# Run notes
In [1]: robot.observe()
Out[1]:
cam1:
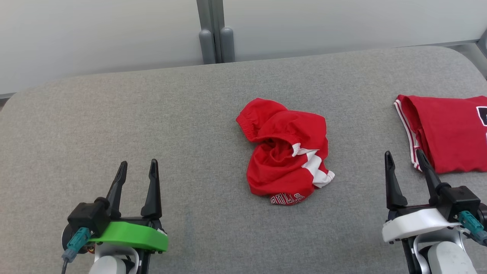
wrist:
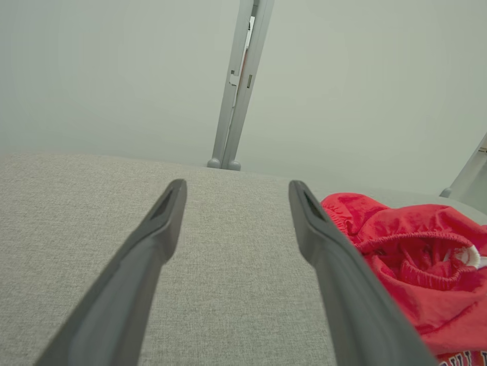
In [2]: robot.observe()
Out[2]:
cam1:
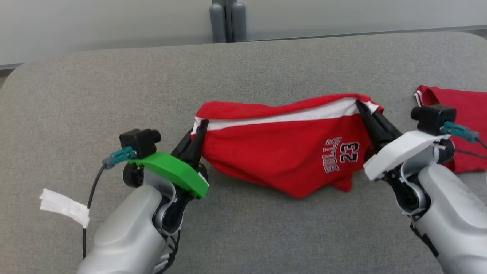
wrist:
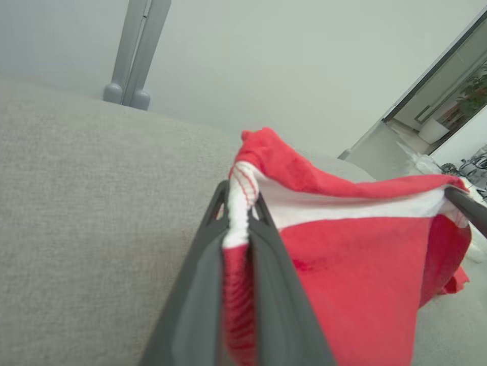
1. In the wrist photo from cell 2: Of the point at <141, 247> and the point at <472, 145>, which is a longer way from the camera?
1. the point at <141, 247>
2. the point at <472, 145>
2
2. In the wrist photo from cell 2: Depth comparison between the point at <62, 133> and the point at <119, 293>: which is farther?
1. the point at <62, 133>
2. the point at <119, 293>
1
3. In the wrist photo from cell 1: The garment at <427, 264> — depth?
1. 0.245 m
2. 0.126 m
1
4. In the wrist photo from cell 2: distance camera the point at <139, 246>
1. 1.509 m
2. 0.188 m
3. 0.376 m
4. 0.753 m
2
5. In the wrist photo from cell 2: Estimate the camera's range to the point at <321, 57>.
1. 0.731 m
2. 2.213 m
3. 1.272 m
1
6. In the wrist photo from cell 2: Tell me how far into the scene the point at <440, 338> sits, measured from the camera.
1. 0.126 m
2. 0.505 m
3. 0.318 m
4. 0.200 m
3
